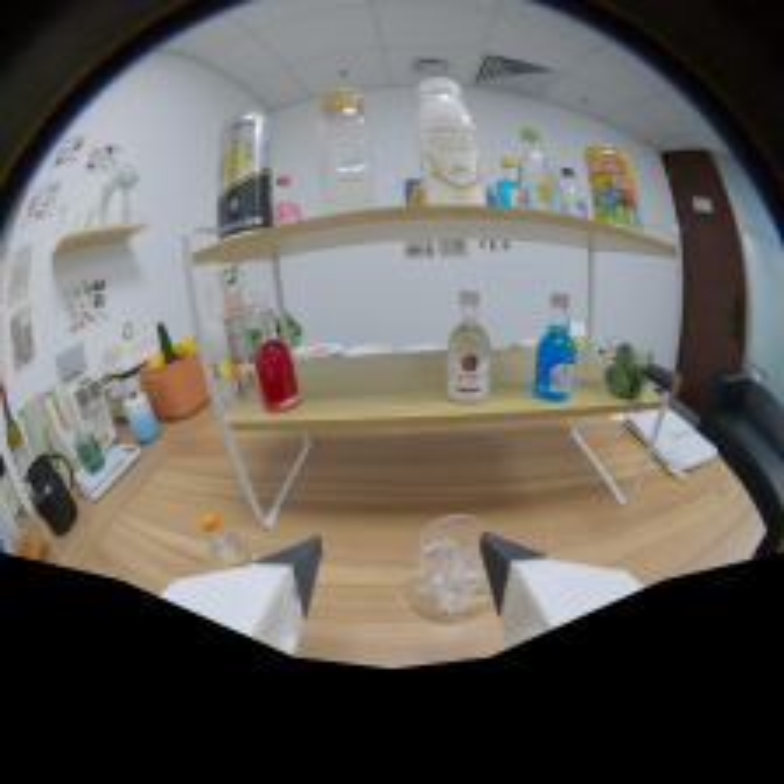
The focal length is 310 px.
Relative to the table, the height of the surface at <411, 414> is 16.1 cm.
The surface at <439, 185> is 35.1 cm above the table.
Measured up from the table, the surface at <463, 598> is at 3.6 cm.
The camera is 28.5 cm above the table.
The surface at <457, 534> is 5.6 cm above the table.
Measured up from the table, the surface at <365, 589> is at 0.0 cm.
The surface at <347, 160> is 38.3 cm above the table.
